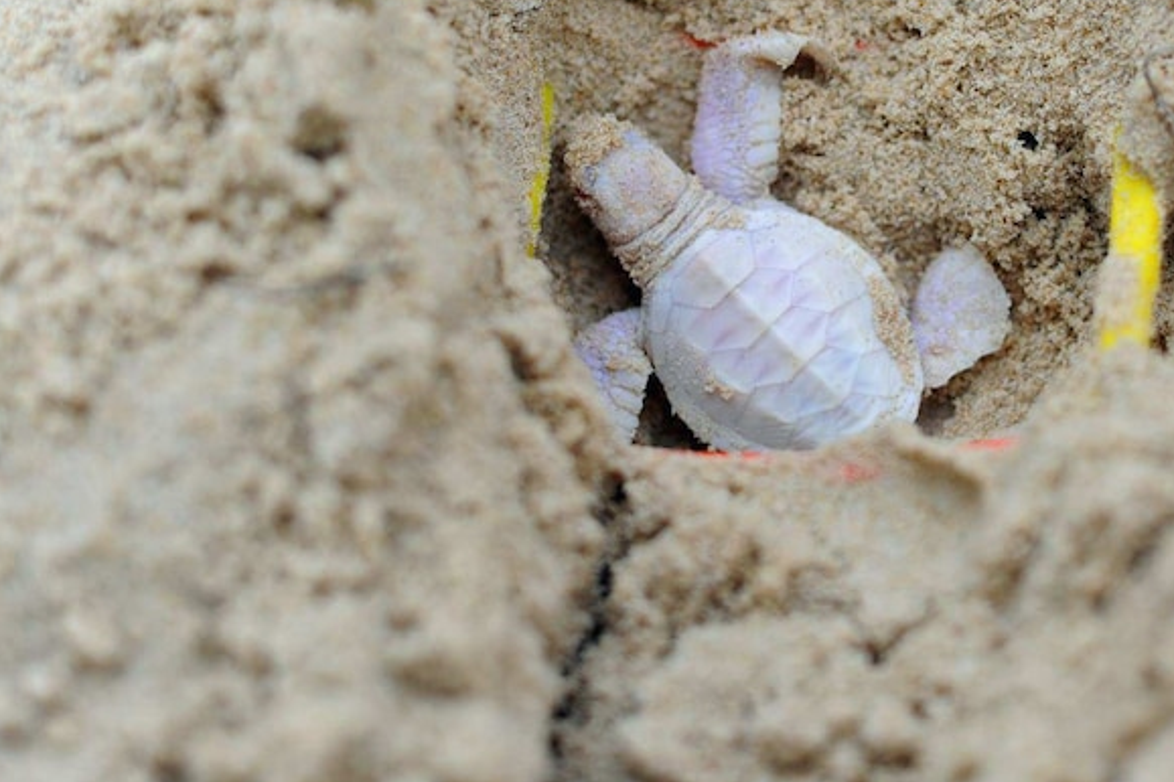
[request] Planning a pinch grasp on the turtle shell: how wide is it (inches)? Tell me briefly.
[reply] Measured across, the turtle shell comes to 1.4 inches.
[request] How far back from the lens is the turtle shell (inches)? Tell me briefly.
[reply] The depth of the turtle shell is 9.9 inches.
